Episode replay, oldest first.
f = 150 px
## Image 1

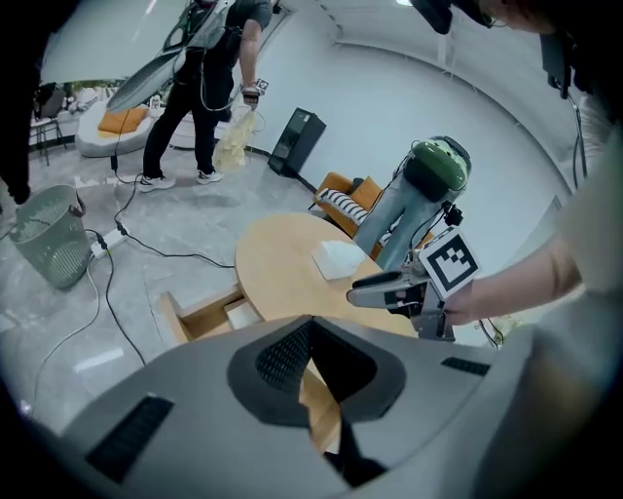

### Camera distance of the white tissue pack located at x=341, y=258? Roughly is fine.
34 cm

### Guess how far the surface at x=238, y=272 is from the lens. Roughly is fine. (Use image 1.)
25 cm

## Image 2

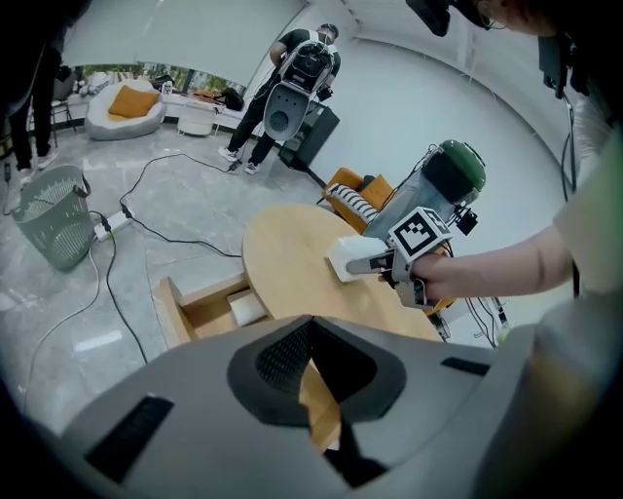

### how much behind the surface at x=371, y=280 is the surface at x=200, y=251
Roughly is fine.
19 cm

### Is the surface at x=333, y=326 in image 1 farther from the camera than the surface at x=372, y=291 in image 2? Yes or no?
no

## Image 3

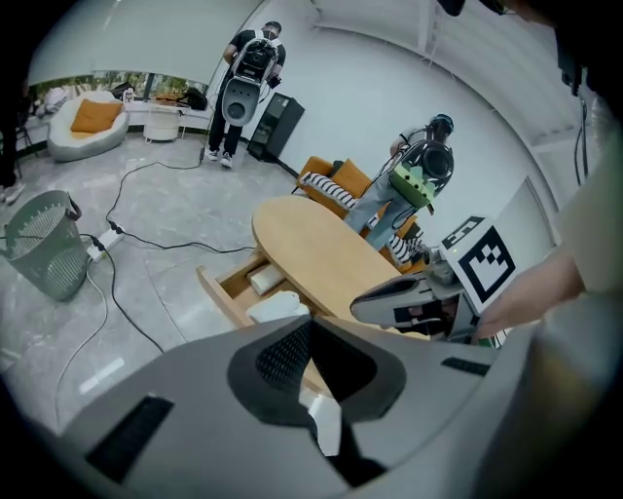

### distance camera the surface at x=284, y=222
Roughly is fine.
43 cm

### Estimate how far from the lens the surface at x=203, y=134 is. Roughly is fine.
168 cm

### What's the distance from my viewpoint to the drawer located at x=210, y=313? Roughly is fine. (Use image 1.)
25 cm

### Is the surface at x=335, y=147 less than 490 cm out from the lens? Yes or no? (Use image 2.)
yes

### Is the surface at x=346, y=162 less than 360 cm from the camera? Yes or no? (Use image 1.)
yes

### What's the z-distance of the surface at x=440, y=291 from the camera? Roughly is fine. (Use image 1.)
14 cm

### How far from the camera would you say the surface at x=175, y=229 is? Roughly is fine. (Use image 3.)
64 cm

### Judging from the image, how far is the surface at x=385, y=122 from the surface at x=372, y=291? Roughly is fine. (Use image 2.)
231 cm

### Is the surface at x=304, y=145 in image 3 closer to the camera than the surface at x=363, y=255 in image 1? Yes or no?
no

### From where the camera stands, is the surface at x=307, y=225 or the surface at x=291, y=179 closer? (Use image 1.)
the surface at x=307, y=225

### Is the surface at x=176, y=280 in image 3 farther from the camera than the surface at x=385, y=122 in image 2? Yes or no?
no

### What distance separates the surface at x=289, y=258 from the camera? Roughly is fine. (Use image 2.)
29 cm

